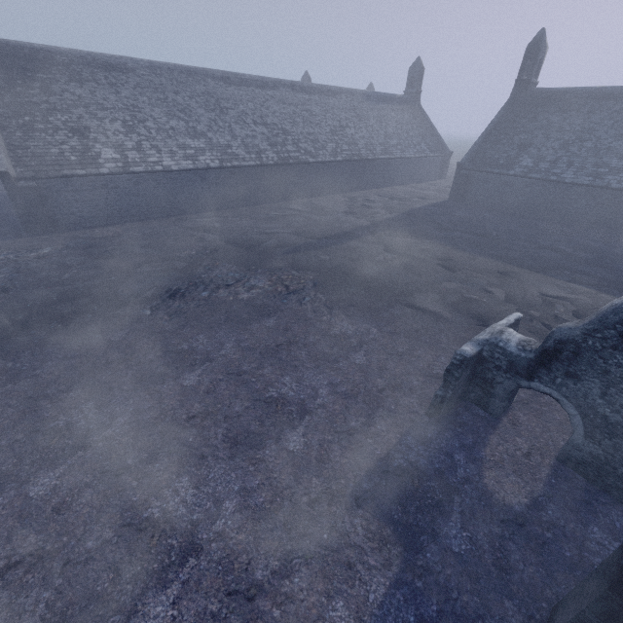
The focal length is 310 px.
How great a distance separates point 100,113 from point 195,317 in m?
17.3

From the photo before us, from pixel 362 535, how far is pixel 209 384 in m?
4.86

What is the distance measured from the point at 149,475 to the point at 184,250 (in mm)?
12233

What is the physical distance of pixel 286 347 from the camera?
9.52 meters

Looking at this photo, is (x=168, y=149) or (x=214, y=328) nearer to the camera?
(x=214, y=328)

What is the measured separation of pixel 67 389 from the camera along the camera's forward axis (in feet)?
25.3

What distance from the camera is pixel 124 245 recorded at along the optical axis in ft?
53.0

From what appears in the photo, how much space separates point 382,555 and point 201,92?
2935 centimetres

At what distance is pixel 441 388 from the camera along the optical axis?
7266 mm

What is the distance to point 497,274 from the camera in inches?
591

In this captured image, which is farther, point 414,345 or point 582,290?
point 582,290

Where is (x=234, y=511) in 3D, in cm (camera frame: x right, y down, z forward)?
(-137, 353, 550)

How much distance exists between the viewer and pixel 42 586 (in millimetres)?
4531

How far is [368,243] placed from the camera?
17984 millimetres

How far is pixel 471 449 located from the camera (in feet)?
22.2

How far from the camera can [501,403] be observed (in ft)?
23.8

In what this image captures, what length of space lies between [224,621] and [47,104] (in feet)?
81.9

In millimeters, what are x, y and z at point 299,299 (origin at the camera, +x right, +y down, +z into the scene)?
(-472, -472, 12094)

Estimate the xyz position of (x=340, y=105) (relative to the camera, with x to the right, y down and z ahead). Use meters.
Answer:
(2.98, -21.36, 32.31)

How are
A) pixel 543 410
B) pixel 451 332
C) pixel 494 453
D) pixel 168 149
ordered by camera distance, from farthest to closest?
1. pixel 168 149
2. pixel 451 332
3. pixel 543 410
4. pixel 494 453

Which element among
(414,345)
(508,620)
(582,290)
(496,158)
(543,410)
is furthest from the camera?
(496,158)

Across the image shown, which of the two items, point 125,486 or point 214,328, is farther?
point 214,328

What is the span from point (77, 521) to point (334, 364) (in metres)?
6.23
